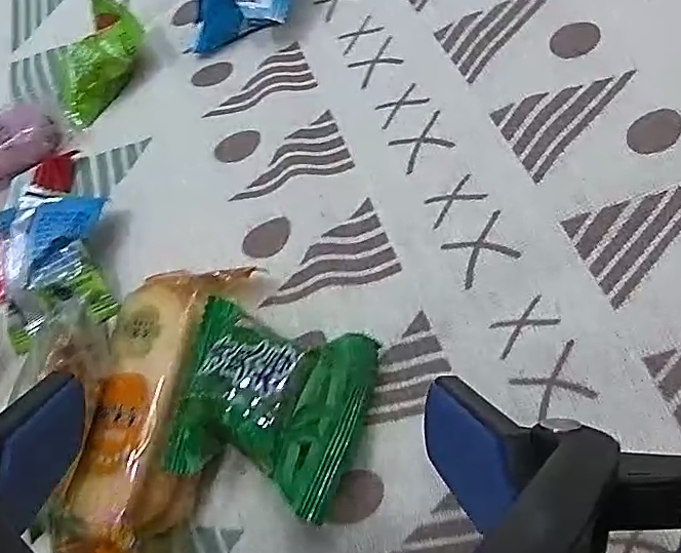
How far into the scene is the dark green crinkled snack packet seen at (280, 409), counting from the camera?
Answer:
18.7cm
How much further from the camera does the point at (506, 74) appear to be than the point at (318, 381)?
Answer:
4.1cm
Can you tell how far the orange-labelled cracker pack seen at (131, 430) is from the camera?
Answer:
20.6cm
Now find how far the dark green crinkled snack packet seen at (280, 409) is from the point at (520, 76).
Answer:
12.7cm
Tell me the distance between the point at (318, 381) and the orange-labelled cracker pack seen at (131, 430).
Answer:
5.6cm
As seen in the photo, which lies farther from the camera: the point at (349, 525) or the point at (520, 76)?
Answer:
the point at (520, 76)
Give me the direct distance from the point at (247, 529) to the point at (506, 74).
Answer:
15.8cm
